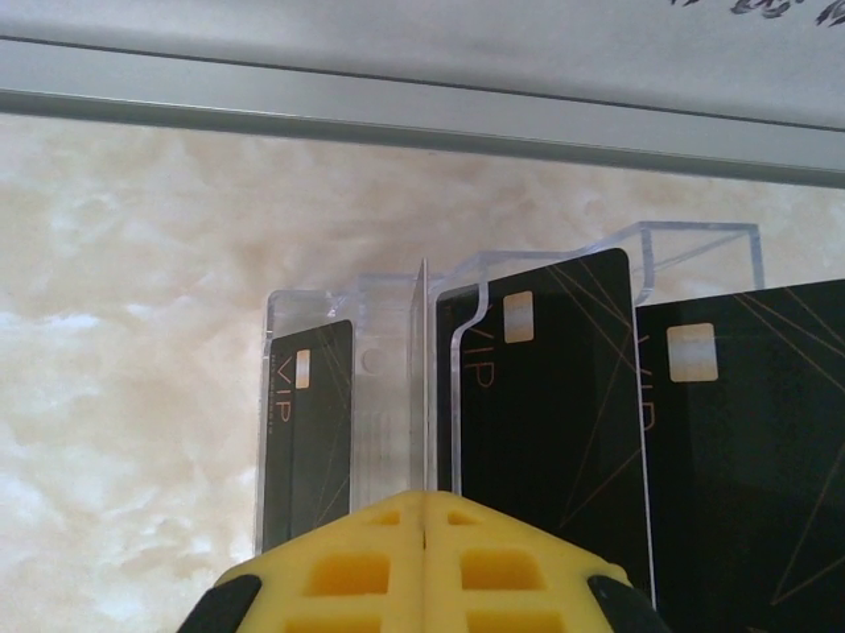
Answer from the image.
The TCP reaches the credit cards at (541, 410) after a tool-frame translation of 2.4 cm right, 0.9 cm up and 2.0 cm forward.
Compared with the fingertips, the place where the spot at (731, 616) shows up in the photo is lower.
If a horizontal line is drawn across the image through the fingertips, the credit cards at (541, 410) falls above it.
